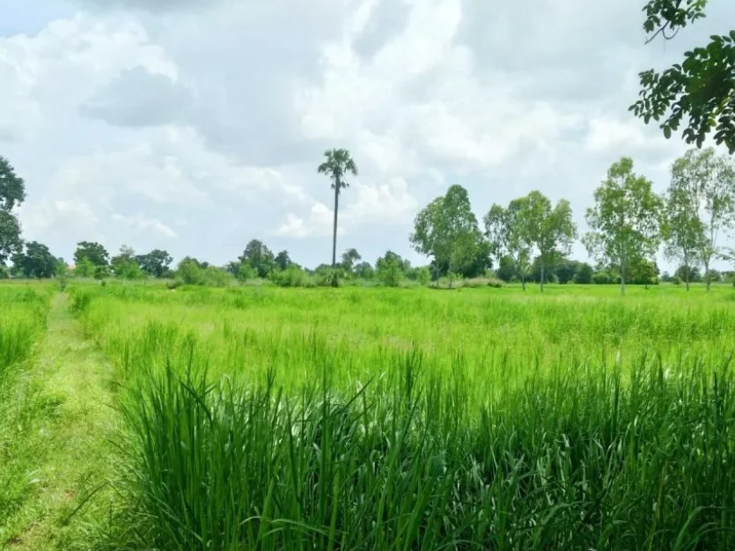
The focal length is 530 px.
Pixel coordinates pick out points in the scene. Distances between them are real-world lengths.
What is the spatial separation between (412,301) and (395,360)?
1192 centimetres

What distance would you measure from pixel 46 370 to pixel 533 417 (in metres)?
6.70

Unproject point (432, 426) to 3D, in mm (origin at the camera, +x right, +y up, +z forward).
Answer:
(304, -711, 2476)

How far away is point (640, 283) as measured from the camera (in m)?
52.8

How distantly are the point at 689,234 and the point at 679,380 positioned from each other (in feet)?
122

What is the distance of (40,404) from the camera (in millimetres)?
4948

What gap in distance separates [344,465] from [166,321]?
7884 millimetres

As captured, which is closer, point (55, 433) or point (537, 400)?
point (537, 400)

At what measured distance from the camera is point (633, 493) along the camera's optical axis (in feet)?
6.67

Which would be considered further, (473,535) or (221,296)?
(221,296)

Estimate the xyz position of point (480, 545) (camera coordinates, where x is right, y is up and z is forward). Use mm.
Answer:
(343, -825, 1605)

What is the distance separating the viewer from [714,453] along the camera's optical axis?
84.6 inches

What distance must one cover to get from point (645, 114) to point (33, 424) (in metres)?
5.20

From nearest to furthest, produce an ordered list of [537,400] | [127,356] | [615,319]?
1. [537,400]
2. [127,356]
3. [615,319]

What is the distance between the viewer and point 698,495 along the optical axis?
6.85 feet

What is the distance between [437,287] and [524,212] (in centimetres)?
963

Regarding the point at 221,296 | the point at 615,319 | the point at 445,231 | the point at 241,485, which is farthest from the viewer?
the point at 445,231

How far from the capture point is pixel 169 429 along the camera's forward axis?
2231 millimetres

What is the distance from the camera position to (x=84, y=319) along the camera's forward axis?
1316 centimetres

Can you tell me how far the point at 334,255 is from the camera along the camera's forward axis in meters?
49.7

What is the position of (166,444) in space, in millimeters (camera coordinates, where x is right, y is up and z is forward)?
(-897, -754, 2303)

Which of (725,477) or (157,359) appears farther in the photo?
(157,359)

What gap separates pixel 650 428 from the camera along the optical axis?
2720 mm
